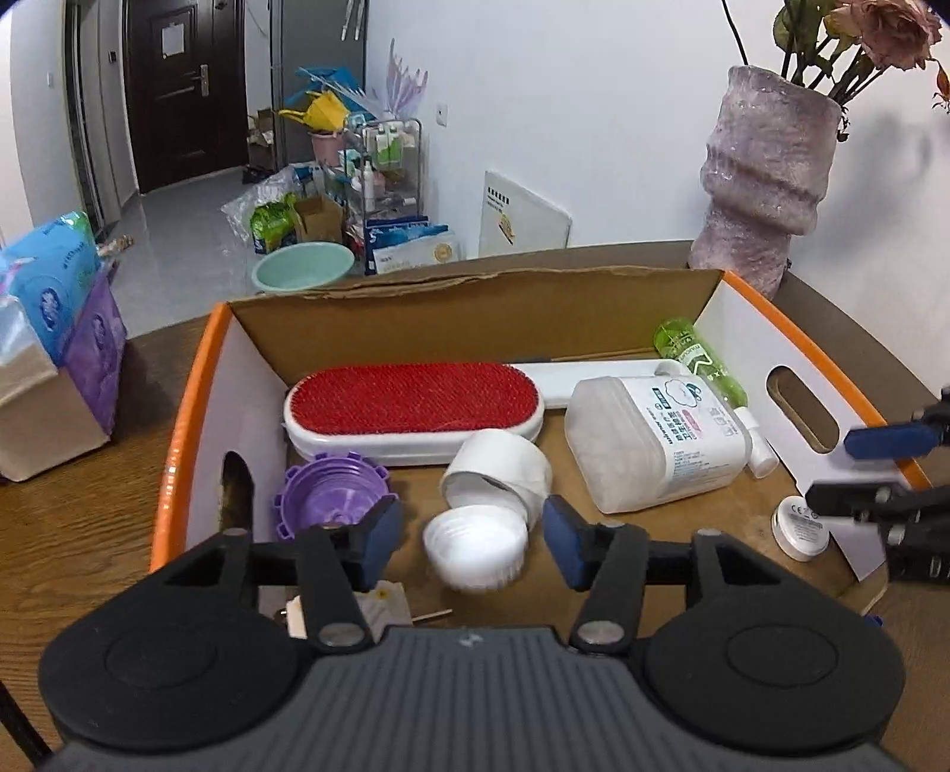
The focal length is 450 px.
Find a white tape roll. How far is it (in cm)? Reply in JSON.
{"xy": [499, 467], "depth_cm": 16.8}
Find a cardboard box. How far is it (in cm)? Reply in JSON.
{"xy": [318, 215], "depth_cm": 182.7}
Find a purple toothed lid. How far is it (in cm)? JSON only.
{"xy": [334, 489], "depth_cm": 18.5}
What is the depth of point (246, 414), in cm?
18.3
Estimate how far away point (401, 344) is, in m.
0.24
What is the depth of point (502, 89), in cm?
103.3
